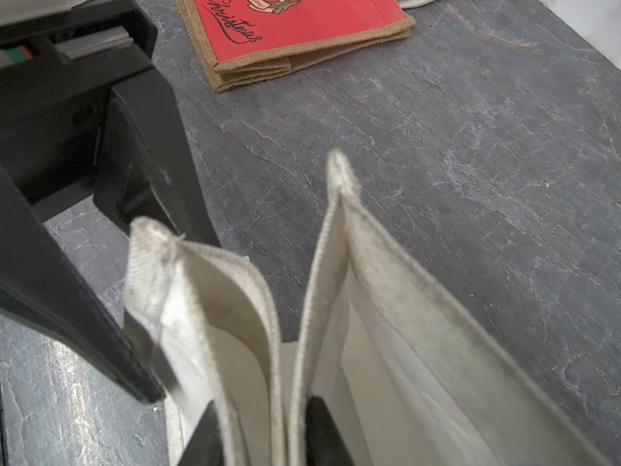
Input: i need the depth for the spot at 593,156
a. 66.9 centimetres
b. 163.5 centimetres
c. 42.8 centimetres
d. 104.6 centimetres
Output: c. 42.8 centimetres
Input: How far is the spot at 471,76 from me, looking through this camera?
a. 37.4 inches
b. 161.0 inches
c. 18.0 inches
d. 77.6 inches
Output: c. 18.0 inches
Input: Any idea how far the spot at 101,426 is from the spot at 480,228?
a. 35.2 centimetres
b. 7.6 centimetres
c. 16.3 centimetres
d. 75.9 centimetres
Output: a. 35.2 centimetres
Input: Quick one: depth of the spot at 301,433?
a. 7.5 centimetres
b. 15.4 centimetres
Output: a. 7.5 centimetres
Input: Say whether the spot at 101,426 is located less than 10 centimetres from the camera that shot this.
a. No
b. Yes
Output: a. No
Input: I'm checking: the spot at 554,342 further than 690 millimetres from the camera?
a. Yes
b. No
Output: b. No
